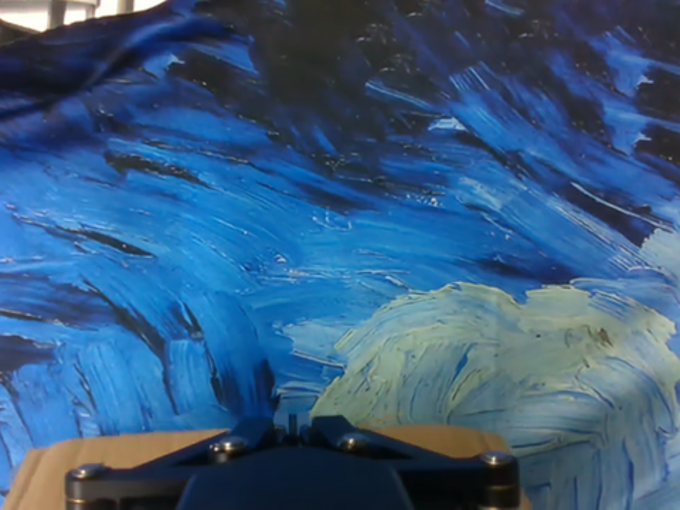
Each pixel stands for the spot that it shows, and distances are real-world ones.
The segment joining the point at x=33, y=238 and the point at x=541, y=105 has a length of 31 cm.
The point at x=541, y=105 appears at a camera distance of 38 cm.
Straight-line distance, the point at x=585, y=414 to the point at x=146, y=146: 30 cm.
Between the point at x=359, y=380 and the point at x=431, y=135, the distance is 15 cm.
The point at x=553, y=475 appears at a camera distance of 38 cm.
